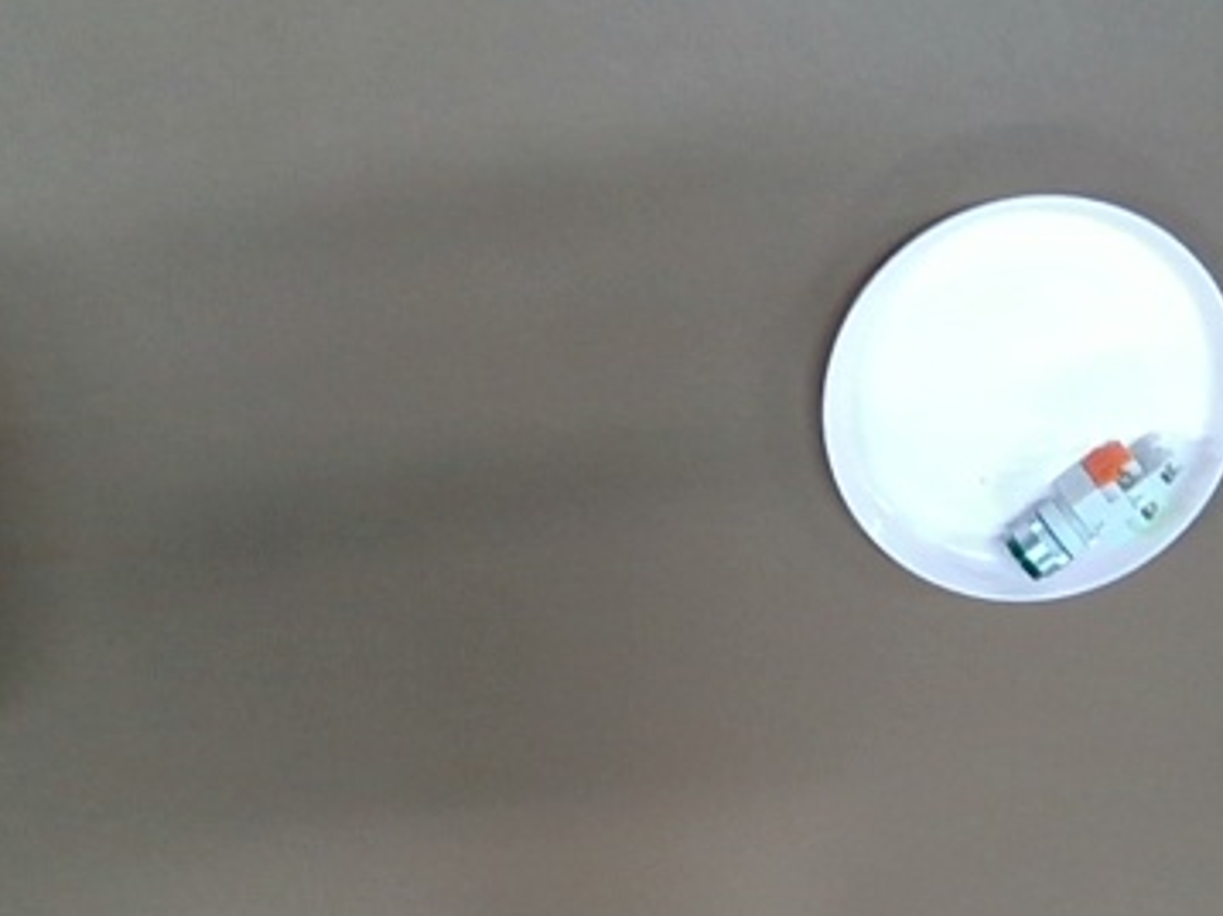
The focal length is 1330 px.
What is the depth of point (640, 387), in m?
0.601
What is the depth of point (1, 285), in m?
0.592
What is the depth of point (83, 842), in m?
0.694
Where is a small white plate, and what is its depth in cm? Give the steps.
Pixel: (1040, 329)
Edges: (1033, 196), (1033, 599)
Size in pixels = 599 - 196 = 403 px
True size: about 18.1 cm
Distance from the camera = focal length * true size / size in pixels = 1330 * 18.1 / 403 = 59.7 cm
